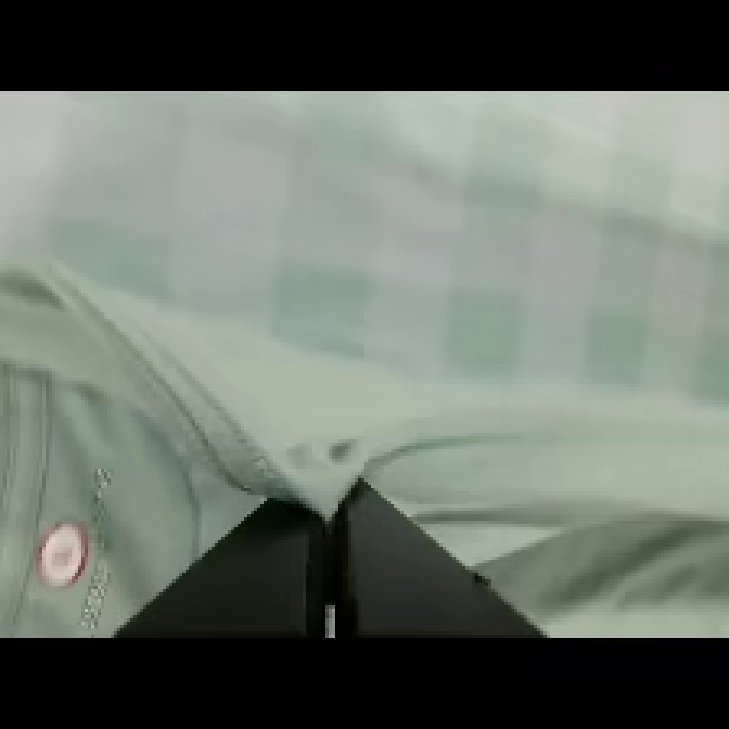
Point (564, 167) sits 33.4 cm from the camera.
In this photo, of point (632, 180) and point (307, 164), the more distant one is point (632, 180).
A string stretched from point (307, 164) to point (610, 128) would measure 14.7 cm.
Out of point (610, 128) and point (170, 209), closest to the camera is point (170, 209).
